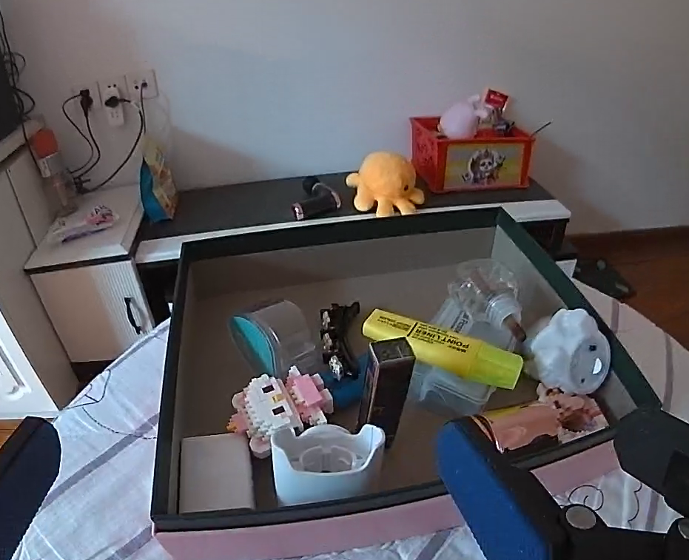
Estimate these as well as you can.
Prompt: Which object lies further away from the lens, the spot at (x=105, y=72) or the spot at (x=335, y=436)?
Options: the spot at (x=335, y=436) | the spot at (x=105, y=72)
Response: the spot at (x=105, y=72)

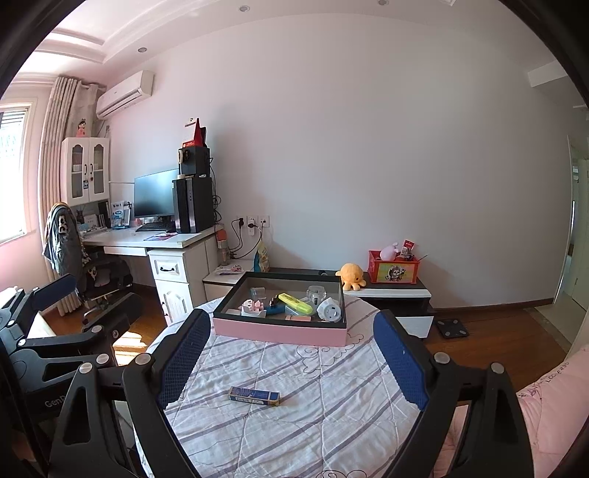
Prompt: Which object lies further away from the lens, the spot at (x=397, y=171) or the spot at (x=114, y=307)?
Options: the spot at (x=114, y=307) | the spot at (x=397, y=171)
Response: the spot at (x=397, y=171)

